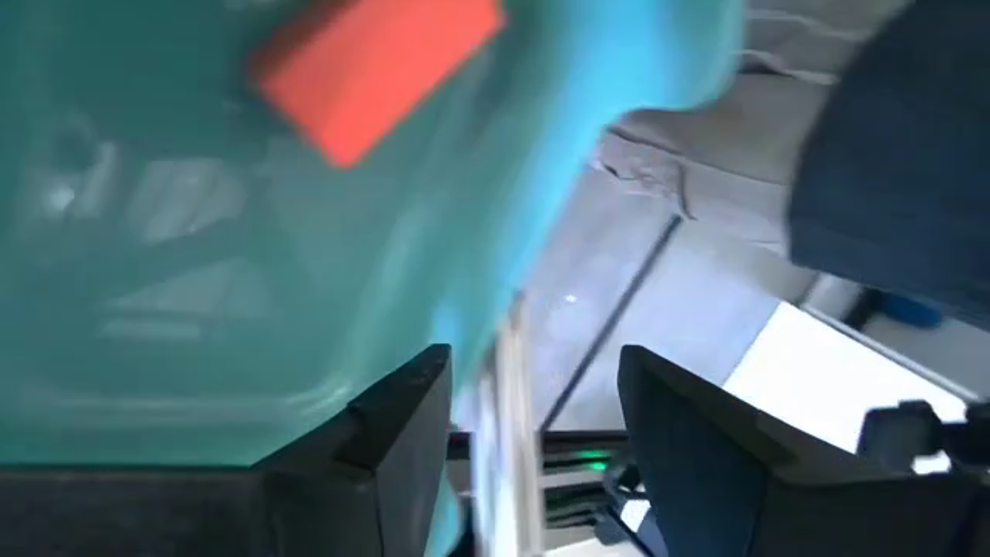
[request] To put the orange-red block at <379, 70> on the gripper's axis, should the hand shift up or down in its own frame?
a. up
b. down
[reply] a
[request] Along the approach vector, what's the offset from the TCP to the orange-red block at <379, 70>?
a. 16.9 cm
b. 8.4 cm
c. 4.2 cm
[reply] c
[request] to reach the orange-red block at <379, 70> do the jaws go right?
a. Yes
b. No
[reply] b
